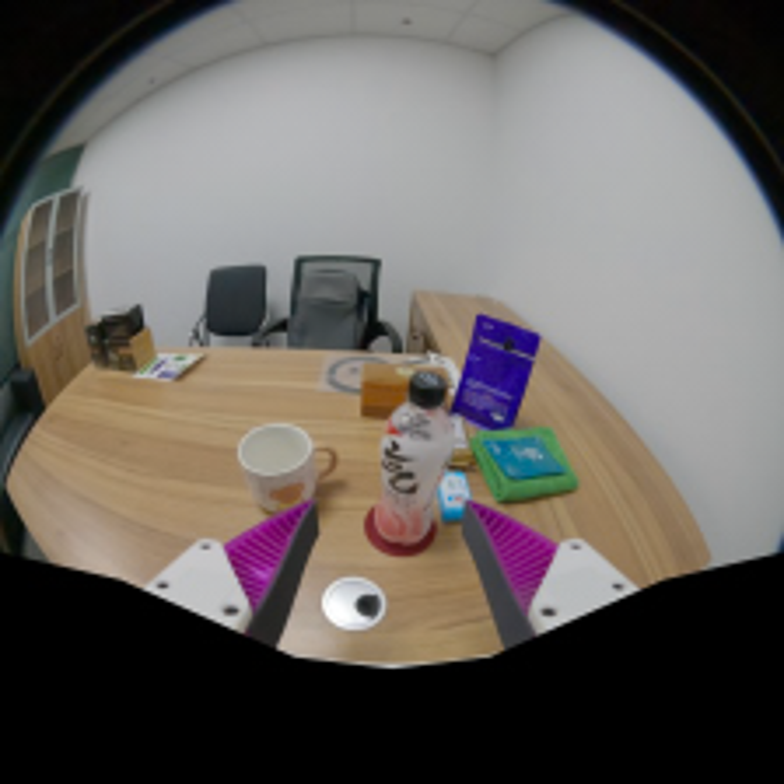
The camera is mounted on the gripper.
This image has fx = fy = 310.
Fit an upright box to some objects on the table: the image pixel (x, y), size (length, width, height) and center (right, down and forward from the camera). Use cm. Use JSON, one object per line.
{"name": "white mug", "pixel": [274, 460], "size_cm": [11.0, 9.7, 9.0], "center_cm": [-13.1, 10.2, 36.3]}
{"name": "green cloth", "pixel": [495, 481], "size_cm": [17.9, 8.9, 2.4], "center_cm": [20.2, 13.1, 43.0]}

